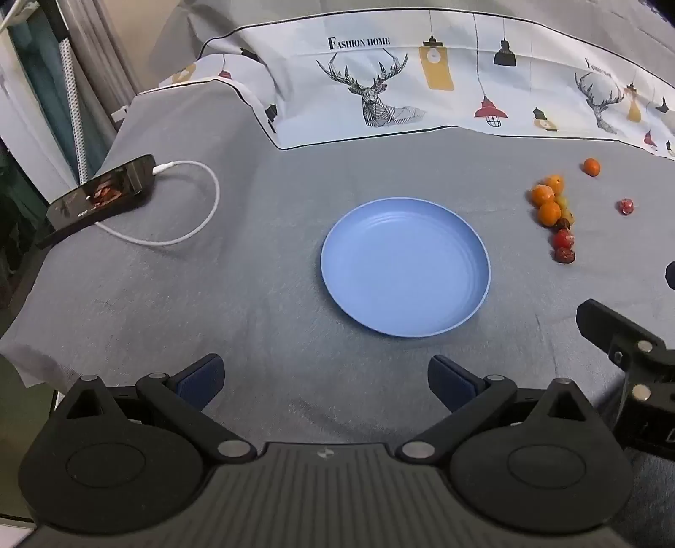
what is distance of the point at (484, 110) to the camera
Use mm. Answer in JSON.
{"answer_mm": 521}

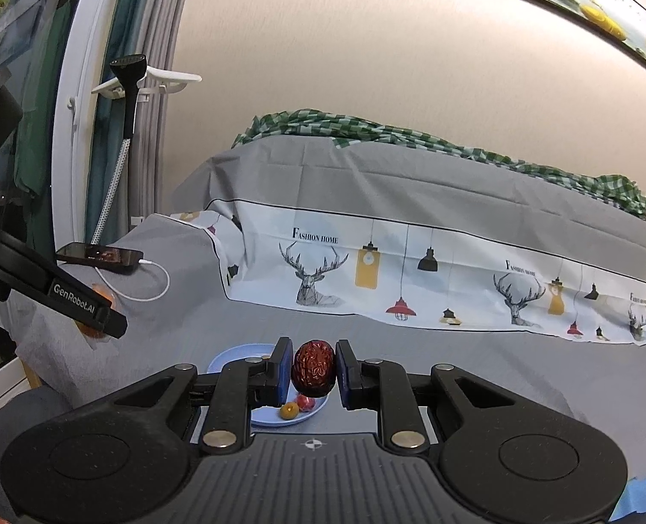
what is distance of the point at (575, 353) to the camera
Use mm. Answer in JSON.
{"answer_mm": 642}

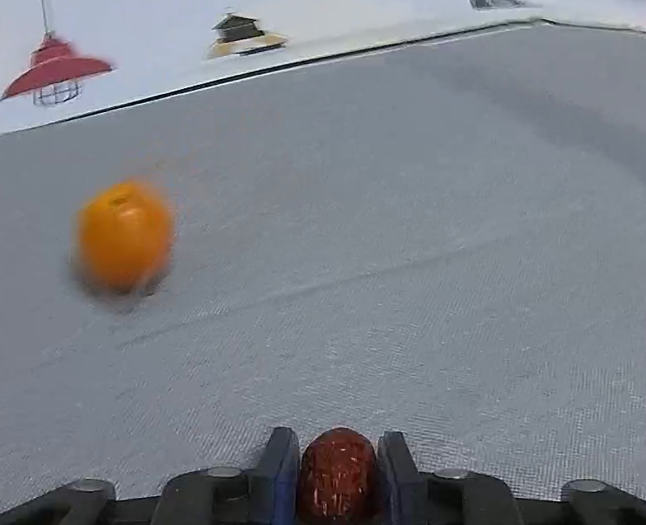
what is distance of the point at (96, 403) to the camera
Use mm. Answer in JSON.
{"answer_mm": 173}

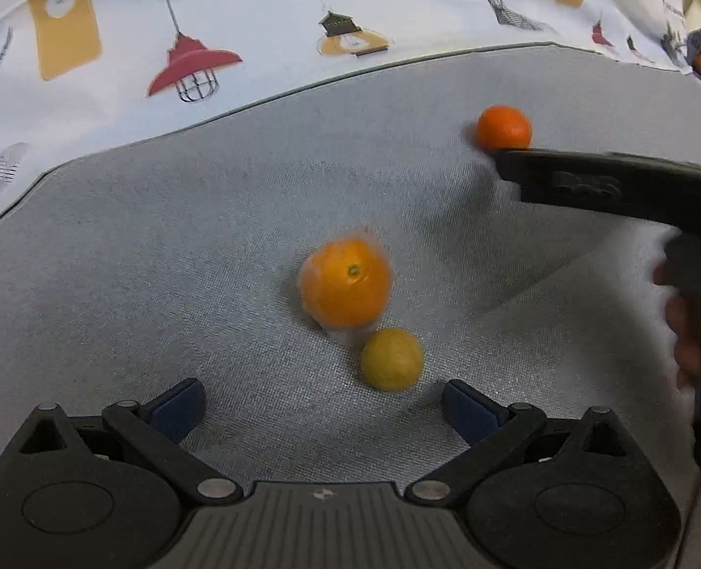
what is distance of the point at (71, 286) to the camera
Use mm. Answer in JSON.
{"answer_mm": 156}

